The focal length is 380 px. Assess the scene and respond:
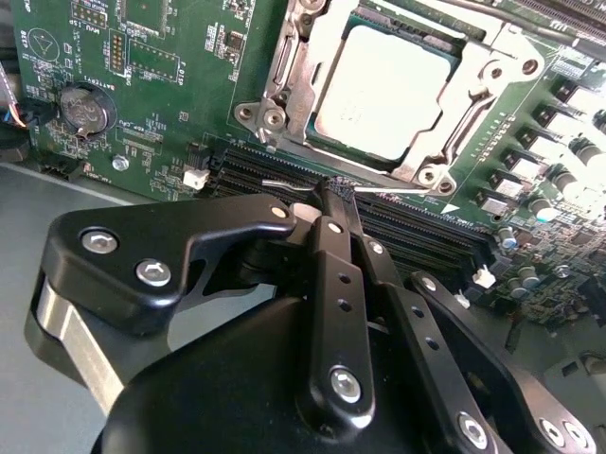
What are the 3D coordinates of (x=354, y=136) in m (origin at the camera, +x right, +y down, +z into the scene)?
(0.021, -0.035, 0.150)

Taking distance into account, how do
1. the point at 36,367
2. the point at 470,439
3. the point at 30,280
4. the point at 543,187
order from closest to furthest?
the point at 470,439 < the point at 36,367 < the point at 30,280 < the point at 543,187

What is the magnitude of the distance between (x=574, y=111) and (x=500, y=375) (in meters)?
0.109

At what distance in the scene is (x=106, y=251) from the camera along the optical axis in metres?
0.073

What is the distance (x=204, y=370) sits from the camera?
0.063 metres

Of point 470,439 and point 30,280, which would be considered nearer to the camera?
point 470,439

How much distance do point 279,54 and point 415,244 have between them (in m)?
0.110

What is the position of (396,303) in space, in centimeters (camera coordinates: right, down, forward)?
(2.4, 2.0, 9.5)

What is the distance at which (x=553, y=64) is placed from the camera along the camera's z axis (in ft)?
0.437

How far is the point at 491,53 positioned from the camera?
0.128m

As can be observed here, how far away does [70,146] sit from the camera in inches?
7.02

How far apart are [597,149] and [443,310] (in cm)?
10.1

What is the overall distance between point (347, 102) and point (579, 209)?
4.71 inches

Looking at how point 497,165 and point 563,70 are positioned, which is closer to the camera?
point 563,70

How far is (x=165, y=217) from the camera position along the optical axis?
0.089 metres

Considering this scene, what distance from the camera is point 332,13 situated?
0.124m

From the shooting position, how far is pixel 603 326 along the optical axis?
0.181 m

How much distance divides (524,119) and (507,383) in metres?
0.105

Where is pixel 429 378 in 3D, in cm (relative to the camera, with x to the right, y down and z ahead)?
(2.5, 3.0, 7.3)

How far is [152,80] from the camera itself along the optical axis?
153 millimetres

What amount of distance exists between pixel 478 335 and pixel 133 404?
0.088m

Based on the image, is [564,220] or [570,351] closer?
[564,220]

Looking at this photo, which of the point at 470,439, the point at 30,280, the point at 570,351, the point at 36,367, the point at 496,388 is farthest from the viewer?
the point at 570,351
